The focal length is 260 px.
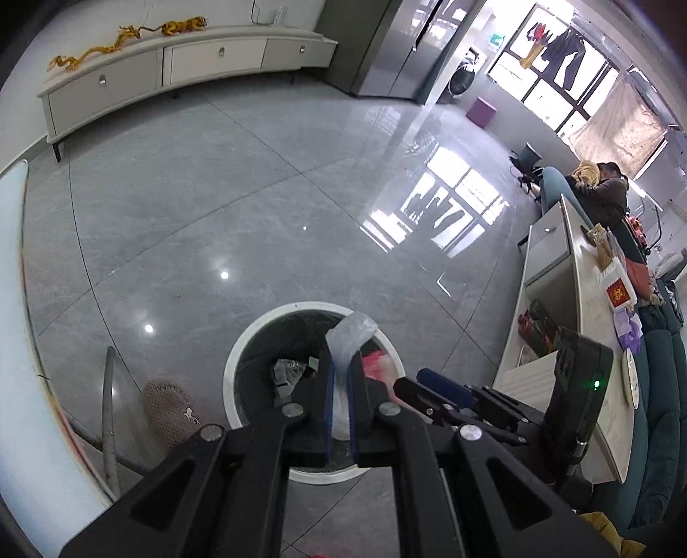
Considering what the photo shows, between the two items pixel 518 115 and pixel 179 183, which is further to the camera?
pixel 518 115

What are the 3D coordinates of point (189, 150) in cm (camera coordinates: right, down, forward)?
(-59.0, -54.3, 80.8)

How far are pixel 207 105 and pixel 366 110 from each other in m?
1.024

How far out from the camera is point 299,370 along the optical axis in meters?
0.476

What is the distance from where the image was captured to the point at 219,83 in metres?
1.165

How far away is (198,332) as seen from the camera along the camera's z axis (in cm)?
54.4

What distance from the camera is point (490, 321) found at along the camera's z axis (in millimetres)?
890

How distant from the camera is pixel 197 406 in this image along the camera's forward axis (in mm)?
456

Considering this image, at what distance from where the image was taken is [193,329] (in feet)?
1.781

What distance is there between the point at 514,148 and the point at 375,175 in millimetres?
3112

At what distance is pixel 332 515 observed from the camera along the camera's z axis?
43.4 cm

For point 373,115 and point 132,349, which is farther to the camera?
point 373,115

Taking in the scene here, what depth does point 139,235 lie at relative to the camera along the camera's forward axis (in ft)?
1.938

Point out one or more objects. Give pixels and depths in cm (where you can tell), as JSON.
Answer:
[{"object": "brown slipper", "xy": [170, 406], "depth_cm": 39.5}, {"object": "white side table", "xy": [571, 275]}, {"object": "red wrapper", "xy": [378, 361]}, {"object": "clear plastic bag", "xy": [350, 333]}, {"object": "sofa", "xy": [560, 189]}, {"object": "white-rimmed trash bin", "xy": [241, 356], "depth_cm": 30.7}]

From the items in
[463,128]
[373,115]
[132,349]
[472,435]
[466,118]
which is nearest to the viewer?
[472,435]

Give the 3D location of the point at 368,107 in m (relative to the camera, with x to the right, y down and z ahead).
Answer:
(0.204, -1.277, 1.528)

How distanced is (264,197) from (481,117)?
11.098 feet

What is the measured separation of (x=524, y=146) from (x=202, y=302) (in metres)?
3.991
